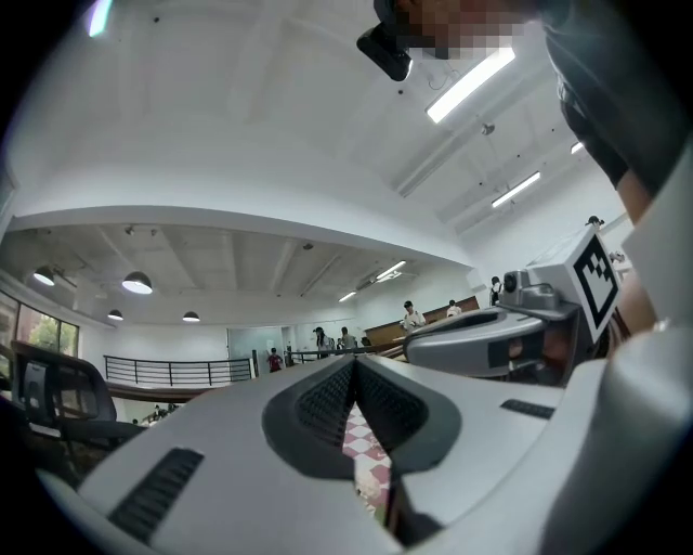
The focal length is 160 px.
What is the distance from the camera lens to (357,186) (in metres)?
2.340

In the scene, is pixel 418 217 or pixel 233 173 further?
pixel 418 217

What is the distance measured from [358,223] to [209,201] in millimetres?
1540

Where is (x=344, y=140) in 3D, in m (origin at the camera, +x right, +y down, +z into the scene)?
(-0.038, -2.129, 2.135)

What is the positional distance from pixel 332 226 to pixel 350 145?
1.711 m

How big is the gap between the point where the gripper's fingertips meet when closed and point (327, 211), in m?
1.766

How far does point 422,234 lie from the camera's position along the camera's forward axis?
2.913m

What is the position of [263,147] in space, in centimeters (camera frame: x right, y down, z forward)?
(-104.9, -160.5, 160.7)

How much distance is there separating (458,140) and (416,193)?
1404 mm

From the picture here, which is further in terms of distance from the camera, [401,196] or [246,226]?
[401,196]

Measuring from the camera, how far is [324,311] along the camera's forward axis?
6.608m

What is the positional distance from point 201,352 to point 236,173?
21.420 feet

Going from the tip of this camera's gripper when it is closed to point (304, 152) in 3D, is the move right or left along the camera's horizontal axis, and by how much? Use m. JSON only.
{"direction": "left", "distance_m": 0.621}

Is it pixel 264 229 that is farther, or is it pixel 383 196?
pixel 383 196

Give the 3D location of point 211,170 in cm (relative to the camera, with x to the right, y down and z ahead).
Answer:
(-129.5, -100.4, 112.8)

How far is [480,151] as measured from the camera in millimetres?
2157

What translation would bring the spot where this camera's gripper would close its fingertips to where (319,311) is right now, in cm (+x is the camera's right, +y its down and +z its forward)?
(-114.2, 144.6, 652.0)

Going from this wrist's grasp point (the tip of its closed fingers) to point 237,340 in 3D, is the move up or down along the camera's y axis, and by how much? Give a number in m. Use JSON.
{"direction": "down", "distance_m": 2.673}

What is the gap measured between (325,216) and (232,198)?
0.901 meters

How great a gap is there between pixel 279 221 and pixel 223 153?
115.3 cm

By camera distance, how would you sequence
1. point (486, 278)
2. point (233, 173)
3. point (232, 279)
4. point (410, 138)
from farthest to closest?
point (232, 279)
point (486, 278)
point (410, 138)
point (233, 173)

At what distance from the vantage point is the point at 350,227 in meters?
1.790

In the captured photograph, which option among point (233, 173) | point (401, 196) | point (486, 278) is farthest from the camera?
point (486, 278)

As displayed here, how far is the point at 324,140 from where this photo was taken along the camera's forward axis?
208.0 centimetres

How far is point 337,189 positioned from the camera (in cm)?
201.1

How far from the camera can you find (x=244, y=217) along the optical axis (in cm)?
116.7

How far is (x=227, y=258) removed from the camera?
3.868m
